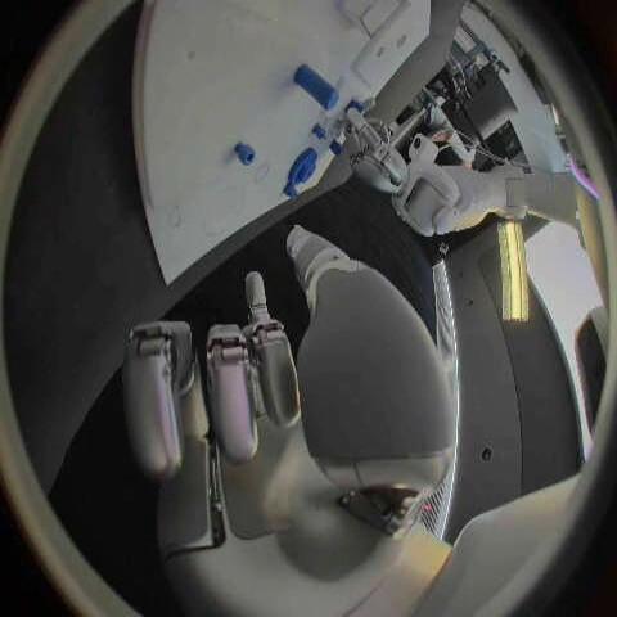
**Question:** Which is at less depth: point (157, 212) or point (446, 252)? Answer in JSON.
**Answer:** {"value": "point (157, 212)"}

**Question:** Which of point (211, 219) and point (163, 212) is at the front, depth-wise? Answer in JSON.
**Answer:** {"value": "point (163, 212)"}

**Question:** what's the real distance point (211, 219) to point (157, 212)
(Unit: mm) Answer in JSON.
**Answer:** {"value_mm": 77}

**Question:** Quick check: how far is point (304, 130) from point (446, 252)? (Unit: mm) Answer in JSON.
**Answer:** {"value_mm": 3202}

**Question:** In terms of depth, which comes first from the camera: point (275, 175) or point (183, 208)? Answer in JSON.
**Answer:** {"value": "point (183, 208)"}

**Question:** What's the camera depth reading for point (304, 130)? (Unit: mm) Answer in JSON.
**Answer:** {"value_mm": 183}

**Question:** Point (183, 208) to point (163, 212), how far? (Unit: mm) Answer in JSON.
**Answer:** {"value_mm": 20}

